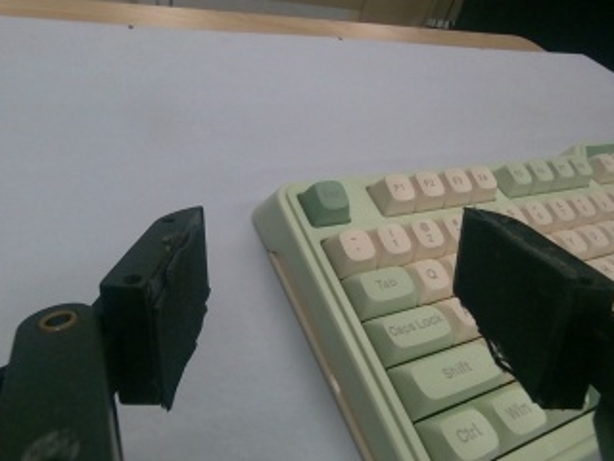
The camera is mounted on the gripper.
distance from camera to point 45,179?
I'd say 19.8 centimeters.

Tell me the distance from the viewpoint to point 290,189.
Depth: 19.2 centimeters.

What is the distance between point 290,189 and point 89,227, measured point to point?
About 9.4 centimeters apart.

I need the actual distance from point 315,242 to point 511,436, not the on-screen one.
9.6 centimeters

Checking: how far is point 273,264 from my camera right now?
That's 19.7 centimeters.

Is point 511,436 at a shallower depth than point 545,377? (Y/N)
N

